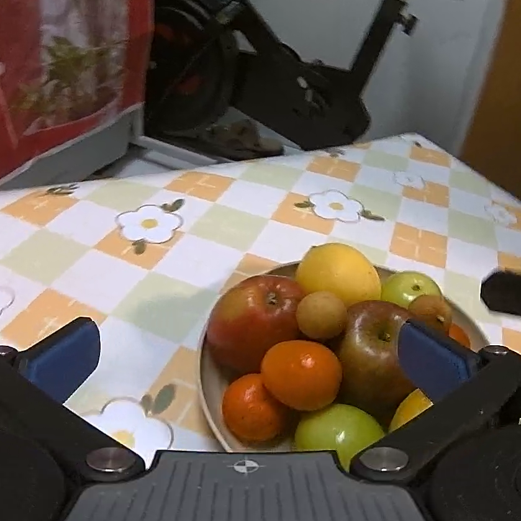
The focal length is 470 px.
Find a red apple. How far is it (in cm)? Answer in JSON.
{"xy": [253, 321], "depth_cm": 23.0}
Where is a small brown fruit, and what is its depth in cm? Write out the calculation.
Position in the image: (320, 315)
Edge pixels: (296, 316), (346, 316)
Span in the image = 346 - 296 = 50 px
Physical span ≈ 2.5 cm
Depth = focal length · physical span / span in the image = 470 · 2.5 / 50 = 23.5 cm
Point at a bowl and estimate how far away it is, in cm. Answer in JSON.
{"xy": [207, 389], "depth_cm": 22.4}
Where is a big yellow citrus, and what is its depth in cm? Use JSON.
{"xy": [336, 273], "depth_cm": 27.2}
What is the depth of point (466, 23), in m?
1.169
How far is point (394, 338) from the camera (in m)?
0.218
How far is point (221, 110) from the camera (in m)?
1.342
